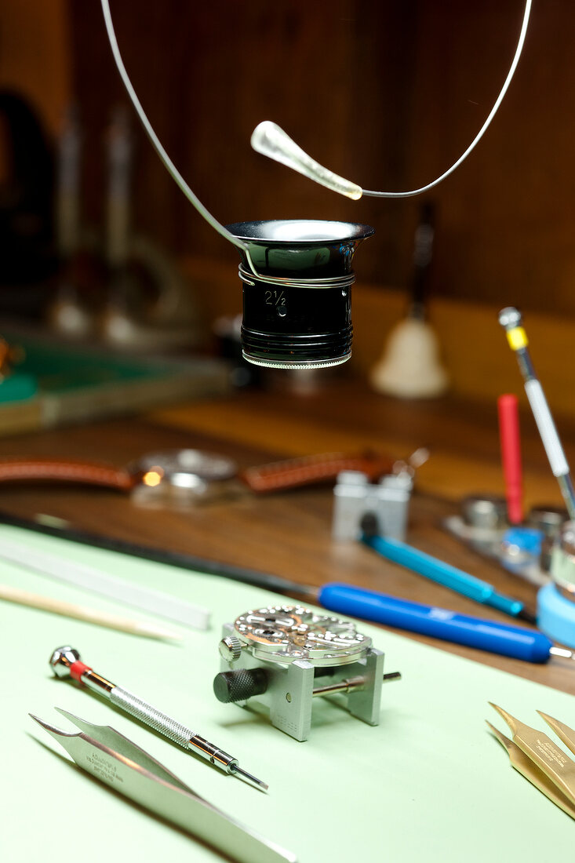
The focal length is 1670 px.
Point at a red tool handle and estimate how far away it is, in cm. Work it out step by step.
Position in the image: (511, 455)
Edge pixels: (507, 393), (516, 524)
Span in the image = √((516 - 507)² + (524 - 393)²) = 131 px
True span ≈ 4.1 cm
Distance = focal length × true span / span in the image = 1670 × 4.1 / 131 = 52.3 cm
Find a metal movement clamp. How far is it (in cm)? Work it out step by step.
Position in the image: (298, 665)
Edge pixels: (220, 653), (398, 678)
Span in the image = √((398 - 220)² + (678 - 653)²) = 180 px
True span ≈ 4.1 cm
Distance = focal length × true span / span in the image = 1670 × 4.1 / 180 = 38.0 cm
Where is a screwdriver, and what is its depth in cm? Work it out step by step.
Position in the image: (440, 623)
Edge pixels: (318, 592), (573, 657)
Span in the image = √((573 - 318)² + (657 - 592)²) = 263 px
True span ≈ 6.9 cm
Distance = focal length × true span / span in the image = 1670 × 6.9 / 263 = 43.8 cm
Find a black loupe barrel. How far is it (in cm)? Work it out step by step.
Position in the image: (297, 292)
Edge pixels: (292, 368), (303, 219)
Span in the image = √((303 - 292)² + (368 - 219)²) = 149 px
True span ≈ 3.3 cm
Distance = focal length × true span / span in the image = 1670 × 3.3 / 149 = 37.0 cm
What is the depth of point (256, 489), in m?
0.570
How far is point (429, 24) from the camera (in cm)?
78.9
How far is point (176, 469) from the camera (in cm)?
57.8
